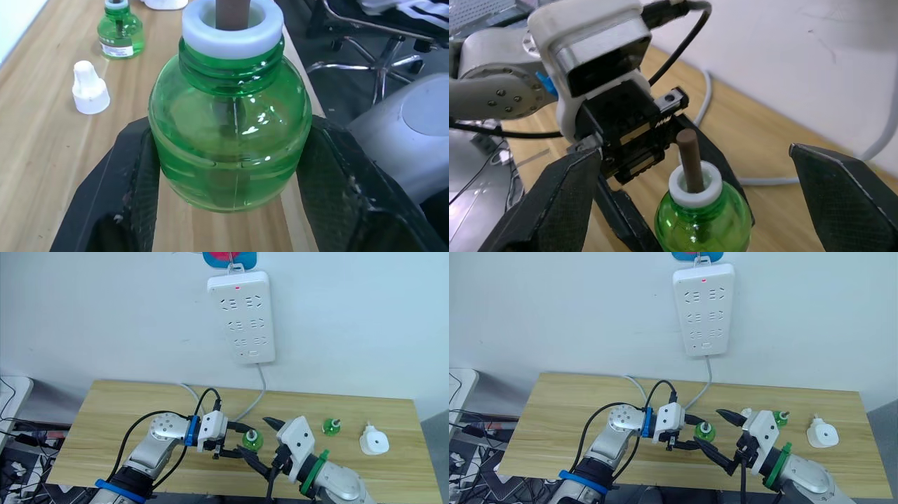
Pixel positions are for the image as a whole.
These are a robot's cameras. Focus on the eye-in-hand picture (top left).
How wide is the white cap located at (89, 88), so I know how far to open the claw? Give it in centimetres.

2.5 cm.

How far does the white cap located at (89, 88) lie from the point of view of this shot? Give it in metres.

0.230 m.

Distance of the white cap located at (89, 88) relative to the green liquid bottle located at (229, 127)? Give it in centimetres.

18.4 cm.

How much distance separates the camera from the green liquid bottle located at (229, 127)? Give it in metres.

0.069 m.

